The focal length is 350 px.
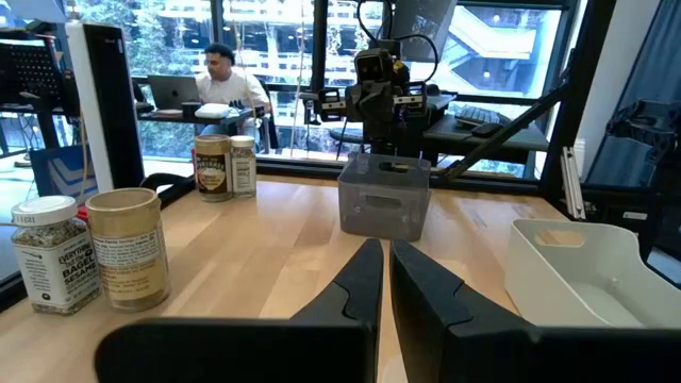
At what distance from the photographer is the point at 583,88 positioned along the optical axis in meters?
0.639

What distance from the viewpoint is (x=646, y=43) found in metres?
2.299

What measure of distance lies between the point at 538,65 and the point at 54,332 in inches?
151.41

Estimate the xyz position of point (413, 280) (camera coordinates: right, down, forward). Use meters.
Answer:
(0.015, 0.019, 0.075)

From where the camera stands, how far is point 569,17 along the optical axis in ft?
9.906

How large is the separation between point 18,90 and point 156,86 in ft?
2.274

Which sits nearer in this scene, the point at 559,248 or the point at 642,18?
the point at 559,248

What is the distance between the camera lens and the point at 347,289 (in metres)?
0.070

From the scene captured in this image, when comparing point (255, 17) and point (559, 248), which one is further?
point (255, 17)

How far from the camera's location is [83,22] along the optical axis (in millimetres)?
1092

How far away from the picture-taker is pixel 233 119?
2048 mm

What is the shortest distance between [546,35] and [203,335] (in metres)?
3.922

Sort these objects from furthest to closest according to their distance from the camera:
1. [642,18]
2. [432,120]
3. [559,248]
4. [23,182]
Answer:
1. [23,182]
2. [642,18]
3. [432,120]
4. [559,248]

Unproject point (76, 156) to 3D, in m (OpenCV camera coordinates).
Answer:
(-1.939, -0.275, 2.470)

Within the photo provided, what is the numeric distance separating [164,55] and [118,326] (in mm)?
3452

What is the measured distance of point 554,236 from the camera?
41.1cm

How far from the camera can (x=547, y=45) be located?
3166 mm
